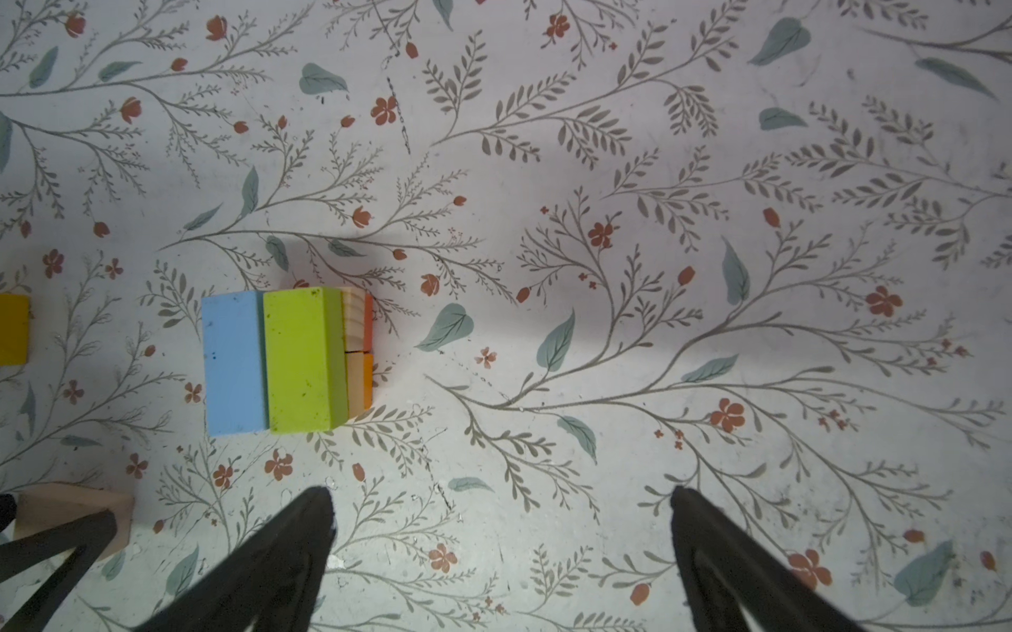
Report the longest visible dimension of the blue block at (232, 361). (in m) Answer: 0.060
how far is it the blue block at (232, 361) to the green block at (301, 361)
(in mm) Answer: 34
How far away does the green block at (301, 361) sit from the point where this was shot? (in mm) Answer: 157
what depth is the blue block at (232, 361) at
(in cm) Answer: 16.1
